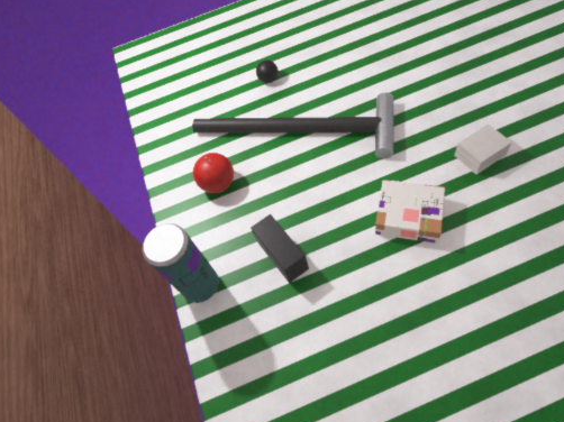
How much farther the ball at (266, 71) is than the box at (280, 248) from the camera: 0.182 meters.
Looking through the camera, the hammer at (314, 125) is about 0.688 meters away.
Measured in 3D, the distance from the ball at (266, 71) to the point at (334, 210) is 0.283 meters.
A string stretched from the hammer at (314, 125) to the point at (356, 359) would measure 0.350 meters.
Along the camera's viewing axis, the point at (105, 72) is 2.333 meters out.
The depth of the point at (401, 18) is 0.811 meters.
Straight-line distance, the point at (455, 129) to the box at (280, 248): 0.333 meters.
Looking through the camera, the point at (455, 129) is about 0.669 meters away.
